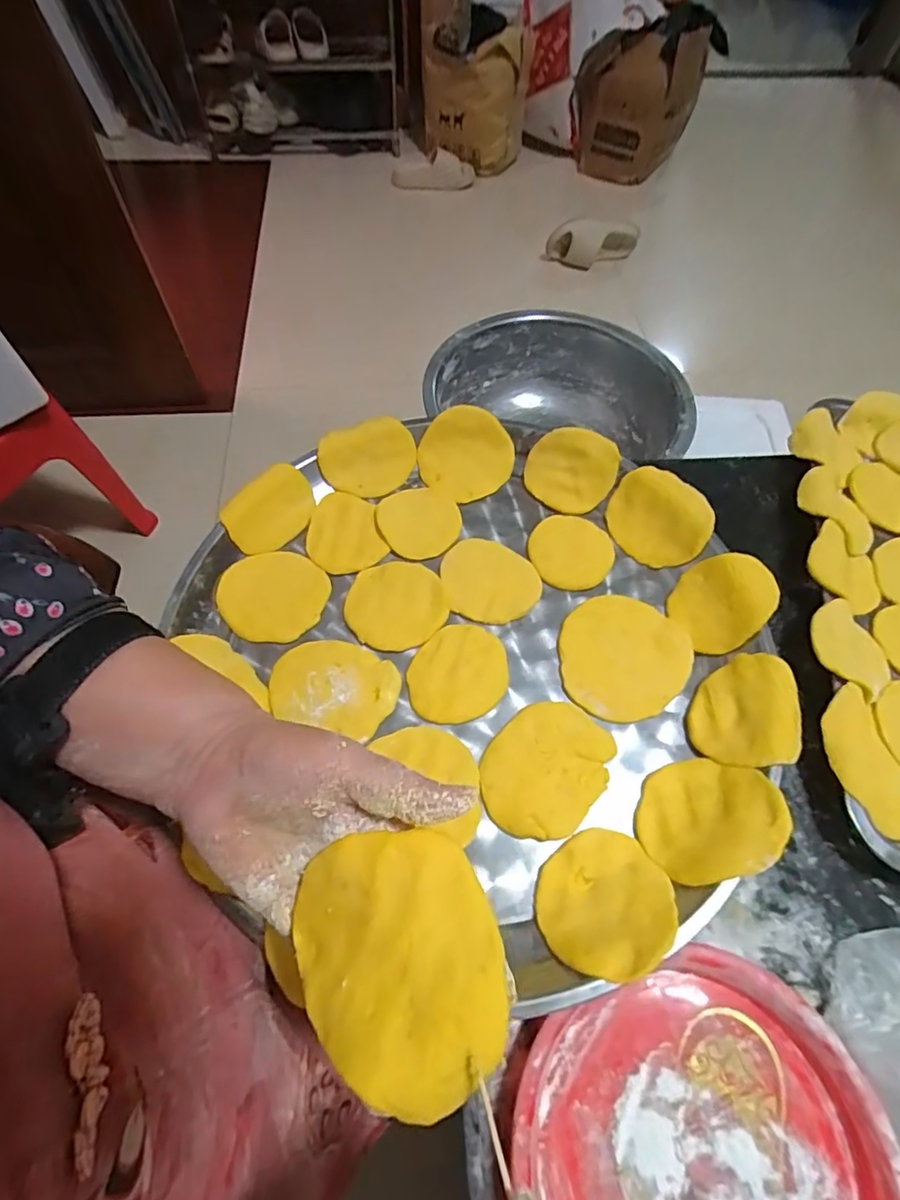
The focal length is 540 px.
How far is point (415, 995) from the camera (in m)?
0.196
